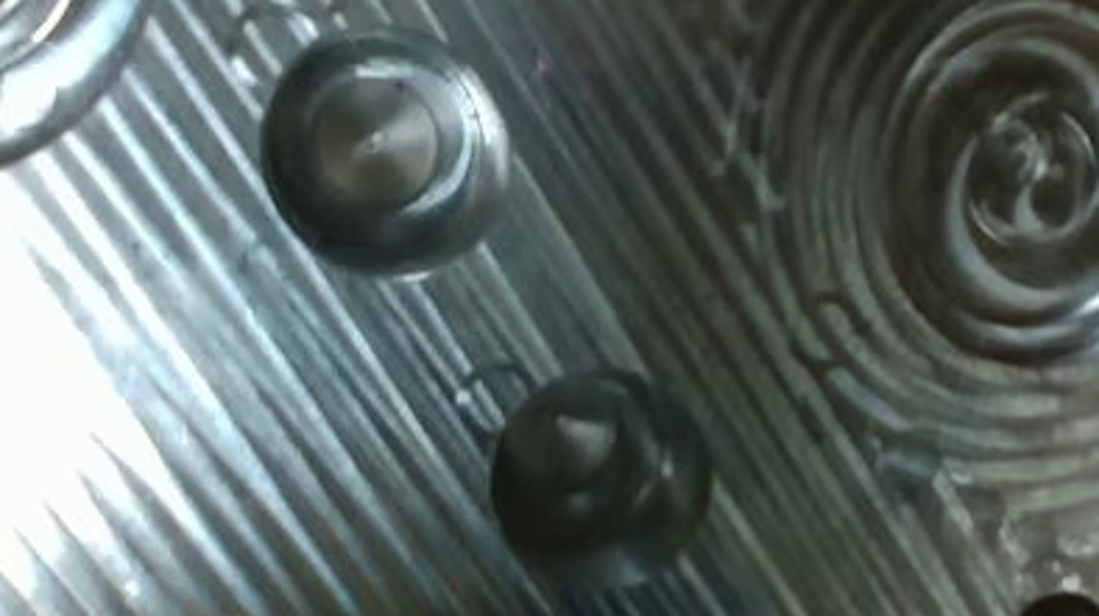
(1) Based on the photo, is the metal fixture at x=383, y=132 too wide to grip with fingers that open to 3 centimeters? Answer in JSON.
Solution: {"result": false}
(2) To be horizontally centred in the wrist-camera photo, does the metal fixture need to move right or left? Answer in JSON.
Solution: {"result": "right"}
